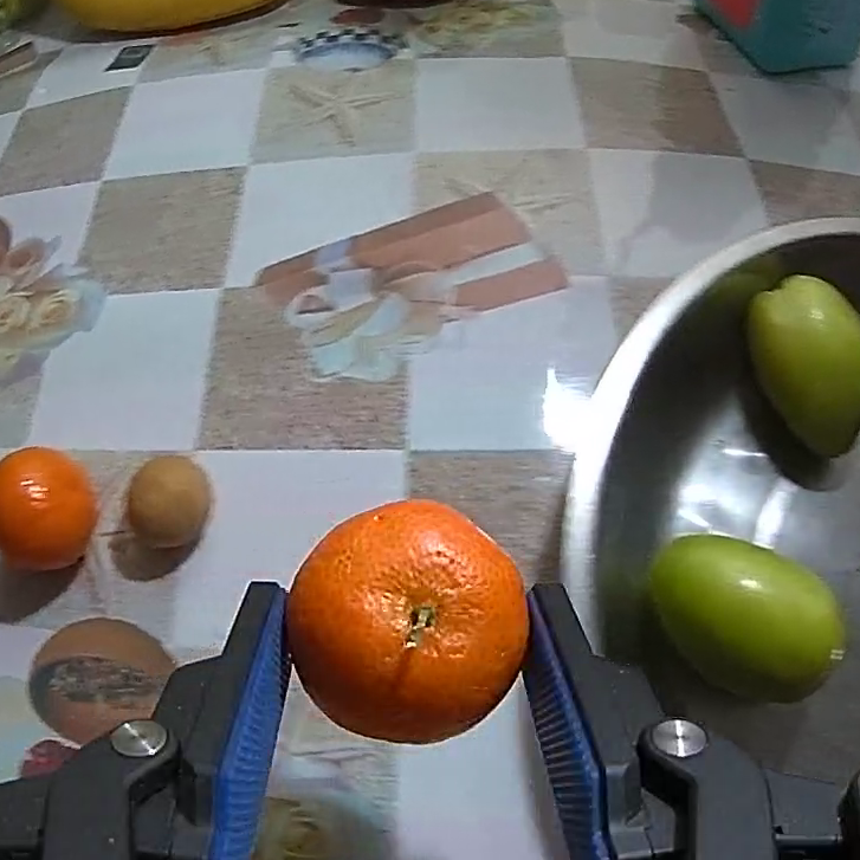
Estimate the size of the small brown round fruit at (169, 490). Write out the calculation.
Actual size ≈ 2.6 cm
Endpoints: (169, 456), (169, 548)
Size in pixels = 548 - 456 = 92 px
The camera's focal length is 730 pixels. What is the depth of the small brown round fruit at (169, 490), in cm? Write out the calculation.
Depth = focal length × actual size / size in pixels = 730 × 2.6 / 92 = 20.6 cm
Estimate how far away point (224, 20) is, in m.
0.330
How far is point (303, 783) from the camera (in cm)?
17.7
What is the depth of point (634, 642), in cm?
17.3
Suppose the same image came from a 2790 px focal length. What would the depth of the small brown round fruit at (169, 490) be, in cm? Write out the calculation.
Depth = focal length × actual size / size in pixels = 2790 × 2.6 / 92 = 78.8 cm
